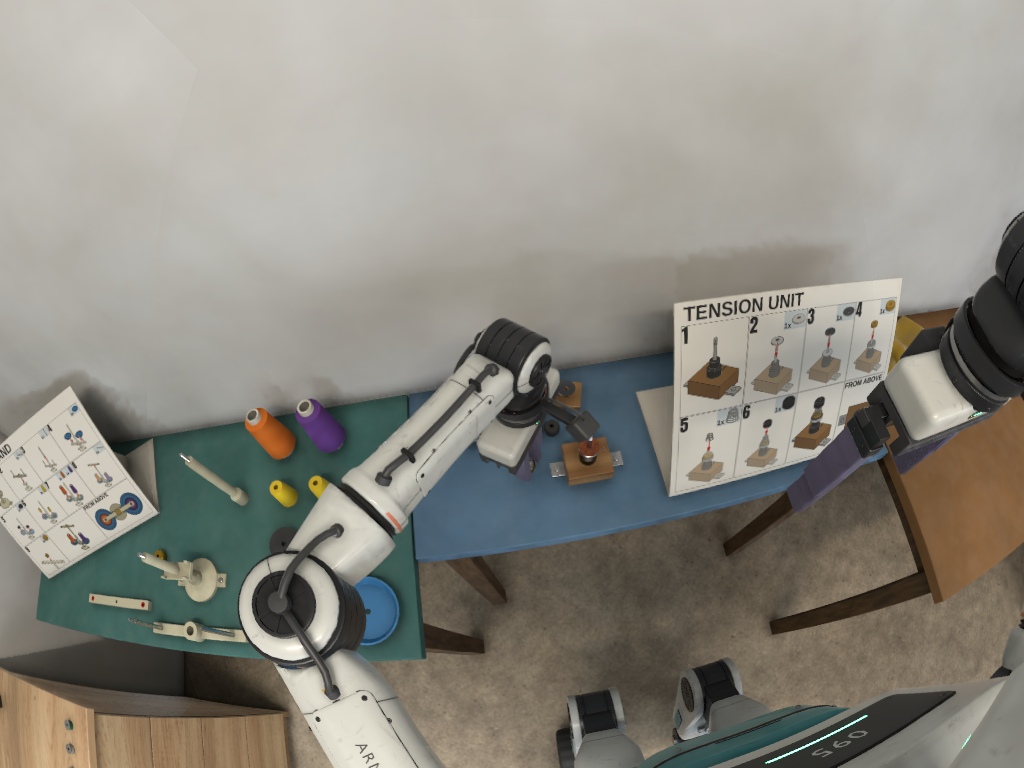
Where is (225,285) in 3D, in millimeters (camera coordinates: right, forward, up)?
(-392, 544, 135)

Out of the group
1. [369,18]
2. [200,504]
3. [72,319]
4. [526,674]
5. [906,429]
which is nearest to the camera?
[906,429]

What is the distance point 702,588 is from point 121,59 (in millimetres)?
1717

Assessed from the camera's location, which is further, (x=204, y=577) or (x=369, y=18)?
(x=204, y=577)

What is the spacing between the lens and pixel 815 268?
67.1 centimetres

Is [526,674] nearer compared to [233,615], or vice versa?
[233,615]

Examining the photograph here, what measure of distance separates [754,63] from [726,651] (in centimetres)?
146.0

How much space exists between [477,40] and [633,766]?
102.5cm

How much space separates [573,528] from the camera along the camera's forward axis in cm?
65.5

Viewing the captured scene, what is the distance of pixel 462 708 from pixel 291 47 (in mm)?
1521

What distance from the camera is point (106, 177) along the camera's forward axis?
1.189 feet

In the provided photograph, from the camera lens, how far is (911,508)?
59.1cm

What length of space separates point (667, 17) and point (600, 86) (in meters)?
0.11

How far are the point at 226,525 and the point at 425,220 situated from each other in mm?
622

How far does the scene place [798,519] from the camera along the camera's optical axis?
4.447 ft

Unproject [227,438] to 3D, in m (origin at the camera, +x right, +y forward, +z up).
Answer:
(-0.557, 0.791, -0.107)

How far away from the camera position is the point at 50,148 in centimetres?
30.0

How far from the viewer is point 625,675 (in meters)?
1.16

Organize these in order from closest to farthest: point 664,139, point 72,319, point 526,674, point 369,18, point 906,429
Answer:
point 906,429
point 369,18
point 664,139
point 72,319
point 526,674

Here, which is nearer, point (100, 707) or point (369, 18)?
point (369, 18)

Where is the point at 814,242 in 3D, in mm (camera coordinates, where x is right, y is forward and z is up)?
(490, 620, 229)

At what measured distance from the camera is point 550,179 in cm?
50.1

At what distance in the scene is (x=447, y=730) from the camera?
1105 mm
